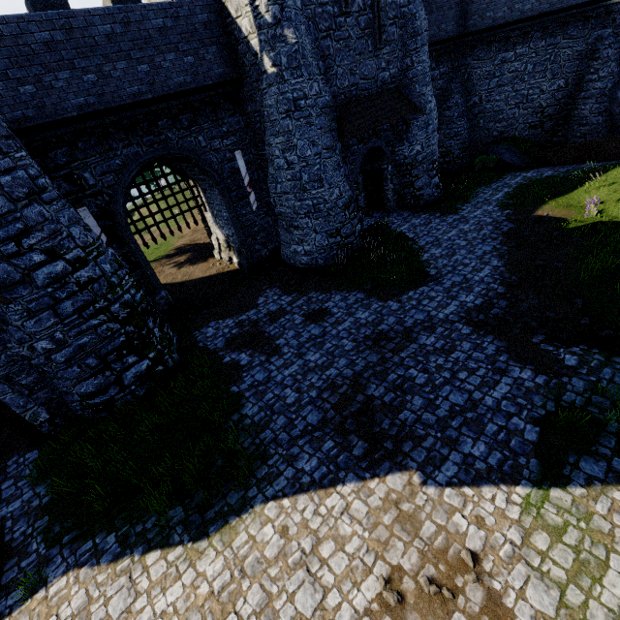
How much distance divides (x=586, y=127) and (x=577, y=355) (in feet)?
67.5

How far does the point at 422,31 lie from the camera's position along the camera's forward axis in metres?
16.1

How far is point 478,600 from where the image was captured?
17.0 feet

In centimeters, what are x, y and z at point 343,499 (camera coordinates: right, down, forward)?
(74, 419, 686)

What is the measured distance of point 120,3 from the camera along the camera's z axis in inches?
530

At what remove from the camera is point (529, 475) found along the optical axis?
644 cm

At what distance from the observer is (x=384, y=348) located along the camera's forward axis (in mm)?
10477

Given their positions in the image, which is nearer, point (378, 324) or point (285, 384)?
point (285, 384)

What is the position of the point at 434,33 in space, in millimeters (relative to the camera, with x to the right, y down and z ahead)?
(7598, -16882, 18922)

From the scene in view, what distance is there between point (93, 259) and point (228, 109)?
9.40 m

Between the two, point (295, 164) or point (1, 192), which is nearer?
point (1, 192)

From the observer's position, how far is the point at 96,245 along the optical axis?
984 cm

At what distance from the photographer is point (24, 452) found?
33.0ft

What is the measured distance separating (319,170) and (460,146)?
593 inches

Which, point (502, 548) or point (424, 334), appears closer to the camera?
point (502, 548)

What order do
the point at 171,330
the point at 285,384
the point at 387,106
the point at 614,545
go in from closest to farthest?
1. the point at 614,545
2. the point at 285,384
3. the point at 171,330
4. the point at 387,106

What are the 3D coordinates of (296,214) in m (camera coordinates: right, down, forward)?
(-0.63, -4.63, 15.03)

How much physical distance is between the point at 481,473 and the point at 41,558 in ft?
34.3

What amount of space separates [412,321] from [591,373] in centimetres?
503

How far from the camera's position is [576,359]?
8352 mm

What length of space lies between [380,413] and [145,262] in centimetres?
1181

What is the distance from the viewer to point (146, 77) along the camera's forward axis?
37.8ft

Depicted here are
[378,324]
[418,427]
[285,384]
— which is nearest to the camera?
[418,427]
